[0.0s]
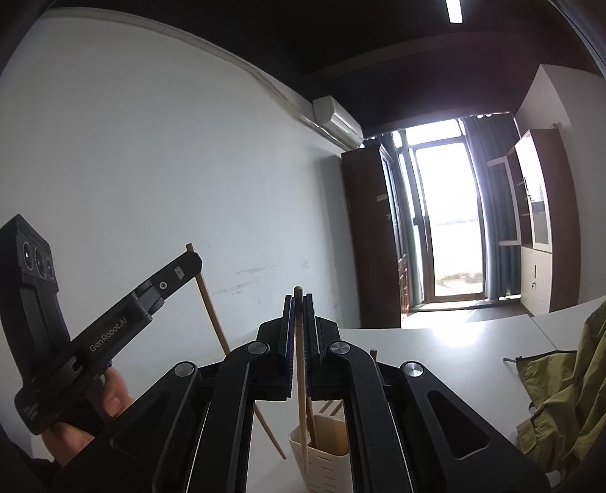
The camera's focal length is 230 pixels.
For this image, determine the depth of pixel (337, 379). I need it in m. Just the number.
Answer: 0.07
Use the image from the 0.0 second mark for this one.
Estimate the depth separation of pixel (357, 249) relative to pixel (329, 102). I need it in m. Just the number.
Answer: 0.45
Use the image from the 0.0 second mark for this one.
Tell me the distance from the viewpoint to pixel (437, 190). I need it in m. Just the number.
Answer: 2.77
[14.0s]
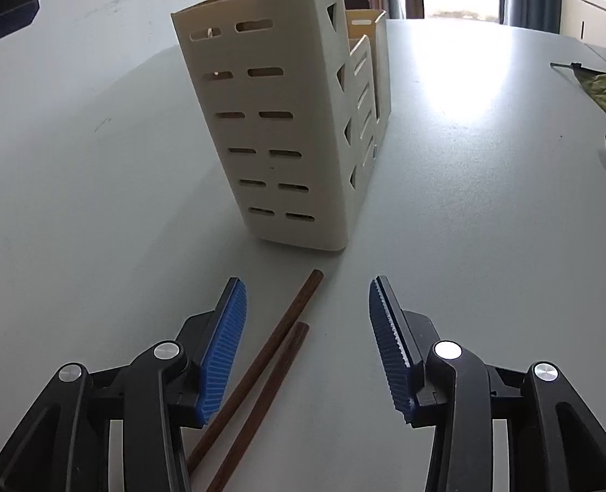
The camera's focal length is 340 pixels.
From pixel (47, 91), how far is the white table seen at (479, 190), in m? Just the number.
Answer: 0.91
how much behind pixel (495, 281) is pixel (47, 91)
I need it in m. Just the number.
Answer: 0.40
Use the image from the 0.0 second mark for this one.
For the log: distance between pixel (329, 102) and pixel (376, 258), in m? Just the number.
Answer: 1.57
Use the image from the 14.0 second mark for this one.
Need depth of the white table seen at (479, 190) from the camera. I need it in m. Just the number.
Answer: 0.24
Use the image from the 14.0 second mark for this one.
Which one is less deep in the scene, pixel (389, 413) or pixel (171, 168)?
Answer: pixel (389, 413)
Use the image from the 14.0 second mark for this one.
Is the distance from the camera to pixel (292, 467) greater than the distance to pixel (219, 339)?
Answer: yes
